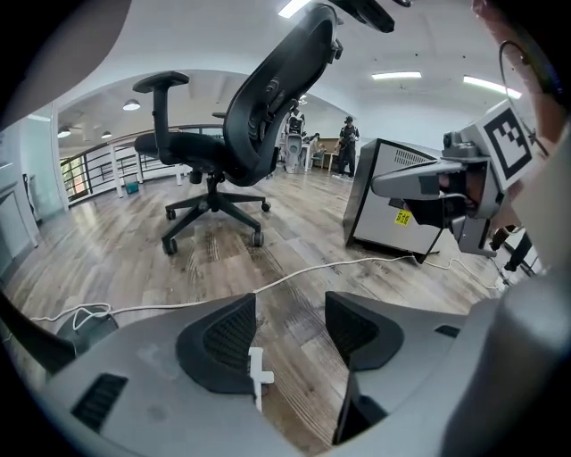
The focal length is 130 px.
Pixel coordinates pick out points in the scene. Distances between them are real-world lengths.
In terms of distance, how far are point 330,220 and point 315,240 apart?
295 millimetres

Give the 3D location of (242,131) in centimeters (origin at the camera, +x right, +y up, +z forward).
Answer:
(-13.0, 28.0, 32.7)

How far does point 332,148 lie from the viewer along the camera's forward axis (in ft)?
14.997

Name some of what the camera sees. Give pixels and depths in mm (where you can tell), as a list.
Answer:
- white cable [293, 273]
- grey box [393, 210]: 452 mm
- black office chair [240, 117]: 306 mm

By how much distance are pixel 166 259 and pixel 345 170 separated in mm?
4330

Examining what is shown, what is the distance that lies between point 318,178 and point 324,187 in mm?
854

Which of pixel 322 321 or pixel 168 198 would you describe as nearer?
pixel 322 321

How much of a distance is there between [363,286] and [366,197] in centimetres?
33.6

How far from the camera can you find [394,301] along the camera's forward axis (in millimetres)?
363

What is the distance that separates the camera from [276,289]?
15.86 inches

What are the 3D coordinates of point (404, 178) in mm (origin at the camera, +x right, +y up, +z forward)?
(121, 53, 108)

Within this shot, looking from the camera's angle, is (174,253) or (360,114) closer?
(174,253)

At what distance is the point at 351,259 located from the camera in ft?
1.807

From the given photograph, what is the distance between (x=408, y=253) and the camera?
1.908ft

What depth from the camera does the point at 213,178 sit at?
22.69 inches

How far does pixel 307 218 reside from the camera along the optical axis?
0.873 meters

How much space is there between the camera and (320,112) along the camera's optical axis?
12.928 feet

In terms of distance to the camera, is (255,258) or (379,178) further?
(255,258)
